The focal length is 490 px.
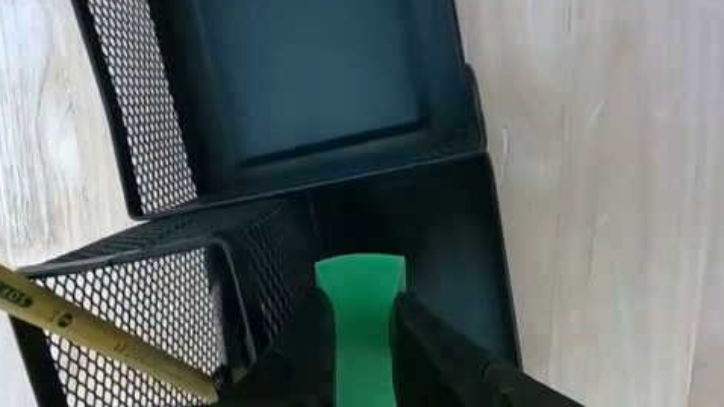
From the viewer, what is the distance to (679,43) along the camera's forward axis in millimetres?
158

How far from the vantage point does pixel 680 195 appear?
16.5cm

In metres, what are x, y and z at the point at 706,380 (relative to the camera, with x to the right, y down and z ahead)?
(0.117, 0.061, 0.173)

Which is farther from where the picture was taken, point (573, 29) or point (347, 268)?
point (573, 29)

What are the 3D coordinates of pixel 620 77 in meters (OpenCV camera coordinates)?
(0.081, -0.039, 0.162)

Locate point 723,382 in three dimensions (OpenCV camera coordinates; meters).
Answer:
(0.122, 0.061, 0.172)

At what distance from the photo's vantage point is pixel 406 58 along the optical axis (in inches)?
6.71

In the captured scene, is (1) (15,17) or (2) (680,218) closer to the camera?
(2) (680,218)

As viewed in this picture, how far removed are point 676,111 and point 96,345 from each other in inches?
7.00

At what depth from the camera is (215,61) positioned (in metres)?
0.18

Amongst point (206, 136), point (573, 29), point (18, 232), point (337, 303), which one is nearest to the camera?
point (337, 303)

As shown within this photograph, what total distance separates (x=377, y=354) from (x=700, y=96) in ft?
0.44

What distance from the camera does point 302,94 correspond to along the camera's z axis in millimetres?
178

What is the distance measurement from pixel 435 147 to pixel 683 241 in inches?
3.38

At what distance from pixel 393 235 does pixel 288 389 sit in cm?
12.2

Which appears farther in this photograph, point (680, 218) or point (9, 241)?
point (9, 241)

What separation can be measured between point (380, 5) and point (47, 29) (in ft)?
0.44

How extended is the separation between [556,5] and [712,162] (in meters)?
0.07

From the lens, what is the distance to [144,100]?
0.547ft

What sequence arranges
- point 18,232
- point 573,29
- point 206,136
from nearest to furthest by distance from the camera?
point 573,29 → point 206,136 → point 18,232

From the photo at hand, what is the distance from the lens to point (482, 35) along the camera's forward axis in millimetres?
166

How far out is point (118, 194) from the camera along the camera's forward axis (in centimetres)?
19.7

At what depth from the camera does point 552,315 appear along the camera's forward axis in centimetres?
17.7
